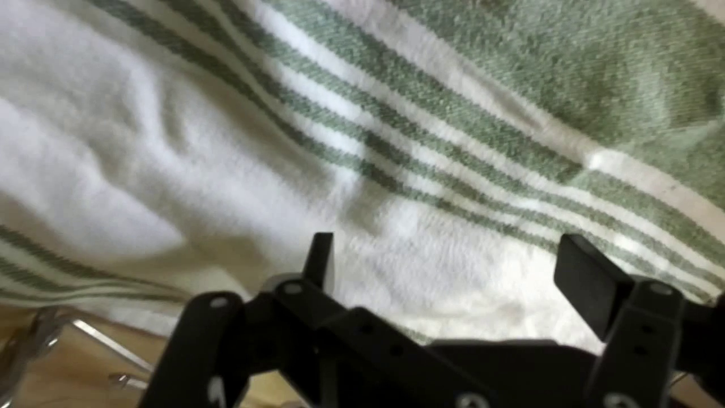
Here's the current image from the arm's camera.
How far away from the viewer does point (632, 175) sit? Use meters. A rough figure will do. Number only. 0.19
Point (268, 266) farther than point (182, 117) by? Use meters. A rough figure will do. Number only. 0.04
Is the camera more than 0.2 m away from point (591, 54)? No.
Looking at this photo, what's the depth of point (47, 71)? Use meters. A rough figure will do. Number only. 0.13
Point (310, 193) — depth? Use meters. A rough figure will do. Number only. 0.17
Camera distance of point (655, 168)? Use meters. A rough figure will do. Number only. 0.19
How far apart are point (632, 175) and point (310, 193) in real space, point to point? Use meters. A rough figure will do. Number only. 0.14
